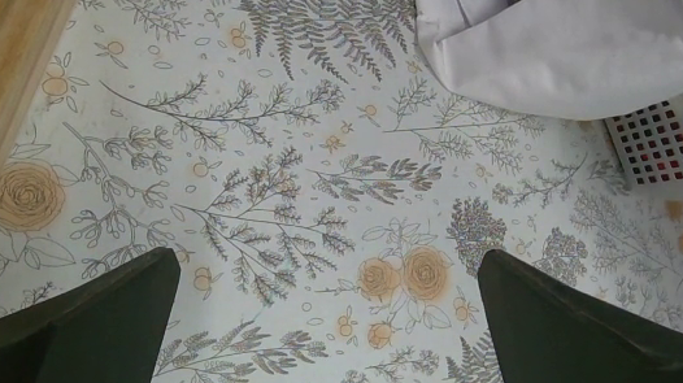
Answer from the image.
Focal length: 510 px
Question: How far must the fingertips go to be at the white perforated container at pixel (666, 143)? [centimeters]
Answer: I'd put it at 39.6 centimeters.

